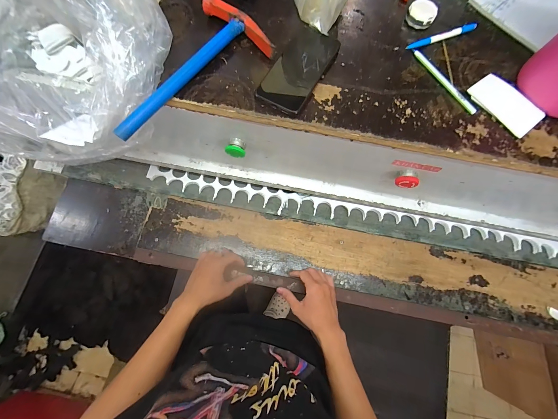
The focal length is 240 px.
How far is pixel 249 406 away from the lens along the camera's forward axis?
1.004ft

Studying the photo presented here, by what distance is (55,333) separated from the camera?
1499 mm

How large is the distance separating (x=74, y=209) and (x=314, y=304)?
2.153 feet

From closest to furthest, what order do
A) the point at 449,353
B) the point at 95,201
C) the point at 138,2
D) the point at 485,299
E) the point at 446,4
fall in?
the point at 138,2, the point at 446,4, the point at 485,299, the point at 95,201, the point at 449,353

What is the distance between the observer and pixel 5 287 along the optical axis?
1.435 meters

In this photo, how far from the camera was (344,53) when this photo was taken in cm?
41.0

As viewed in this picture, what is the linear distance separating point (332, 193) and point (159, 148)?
1.401 ft

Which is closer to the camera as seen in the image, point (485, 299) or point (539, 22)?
point (539, 22)

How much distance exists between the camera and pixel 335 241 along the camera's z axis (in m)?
0.606

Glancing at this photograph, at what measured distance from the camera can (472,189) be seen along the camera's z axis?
483 millimetres

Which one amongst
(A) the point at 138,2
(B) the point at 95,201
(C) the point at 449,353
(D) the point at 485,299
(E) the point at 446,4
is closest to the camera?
(A) the point at 138,2

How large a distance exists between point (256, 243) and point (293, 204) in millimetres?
134

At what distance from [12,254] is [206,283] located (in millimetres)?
1773

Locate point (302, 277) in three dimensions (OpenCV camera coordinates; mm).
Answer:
(51, 143, 520)

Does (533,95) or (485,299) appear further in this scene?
(485,299)

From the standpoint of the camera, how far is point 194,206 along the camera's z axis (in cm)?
62.1

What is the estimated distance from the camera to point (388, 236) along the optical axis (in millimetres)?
608

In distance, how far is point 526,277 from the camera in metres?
0.589

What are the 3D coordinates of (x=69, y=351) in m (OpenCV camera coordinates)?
(-1.235, 0.836, 1.441)

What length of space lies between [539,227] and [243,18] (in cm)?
75.6

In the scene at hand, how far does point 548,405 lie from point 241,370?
1.464m

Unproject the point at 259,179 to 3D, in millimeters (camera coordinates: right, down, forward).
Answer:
(-46, -70, 579)

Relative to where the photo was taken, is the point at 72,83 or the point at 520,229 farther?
the point at 520,229
